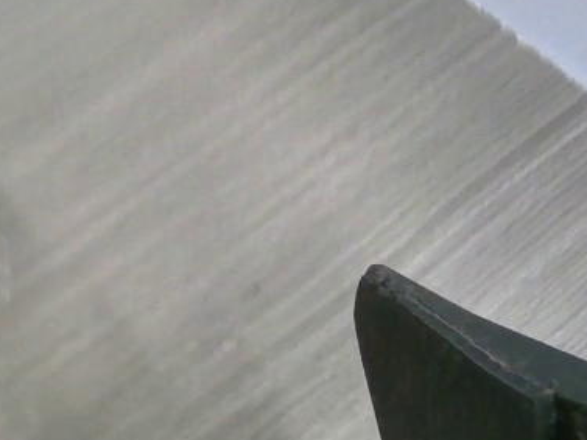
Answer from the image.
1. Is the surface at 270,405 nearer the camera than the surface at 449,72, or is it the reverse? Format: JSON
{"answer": "surface at 270,405"}
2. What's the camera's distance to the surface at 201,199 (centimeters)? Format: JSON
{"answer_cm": 28.2}
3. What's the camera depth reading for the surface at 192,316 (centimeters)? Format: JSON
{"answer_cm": 26.2}
